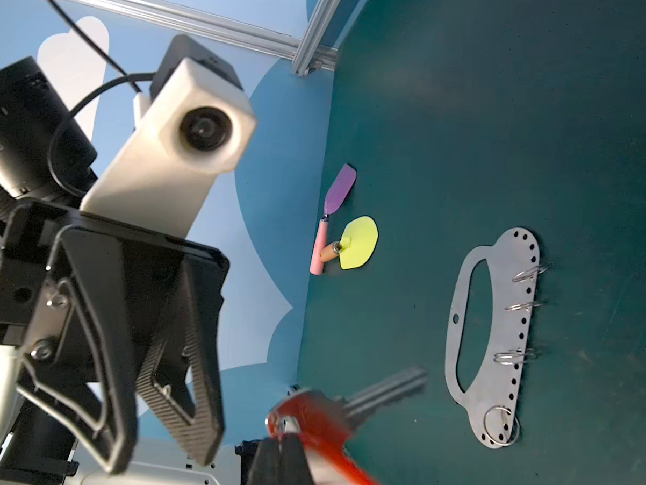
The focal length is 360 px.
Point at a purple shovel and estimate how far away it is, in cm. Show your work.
Pixel: (338, 191)
Opposite edges: (310, 272), (348, 164)
Apparent size = sqrt((348 - 310)**2 + (272 - 164)**2) = 114 px
Physical size ~ 20.1 cm
Depth = focal length * physical size / apparent size = 360 * 20.1 / 114 = 63.5 cm
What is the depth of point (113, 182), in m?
0.15
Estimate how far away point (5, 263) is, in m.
0.14
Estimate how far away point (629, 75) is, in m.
0.21
